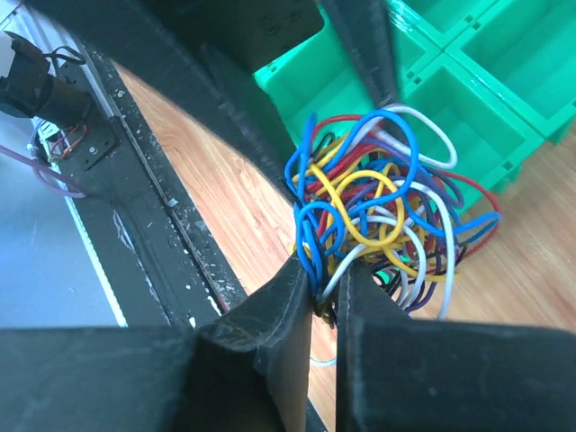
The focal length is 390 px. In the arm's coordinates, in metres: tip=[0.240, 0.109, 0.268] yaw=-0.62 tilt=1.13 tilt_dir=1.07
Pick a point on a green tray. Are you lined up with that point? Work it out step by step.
Green tray: pixel (547, 49)
Spot straight below the gripper: (401, 288)
Offset right in the image ≈ 0.161 m
Offset up in the image ≈ 0.235 m
Image right, in the arm's axes = (cos(yaw), sin(yaw)) = (cos(-0.62), sin(-0.62)) = (0.814, -0.581)
Image up, in the arm's axes = (-sin(yaw), cos(yaw)) = (0.581, 0.814)
Move = offset right × image right + offset up × image up = 0.161 × (0.814, -0.581) + 0.235 × (0.581, 0.814) = (0.268, 0.098) m
Goal = tip + move = (0.240, 0.109) + (0.268, 0.098) = (0.508, 0.207) m
Distance to move = √(0.268² + 0.098²) = 0.285 m
Lined up (within 0.02 m)? 0.285 ≥ 0.02, so no
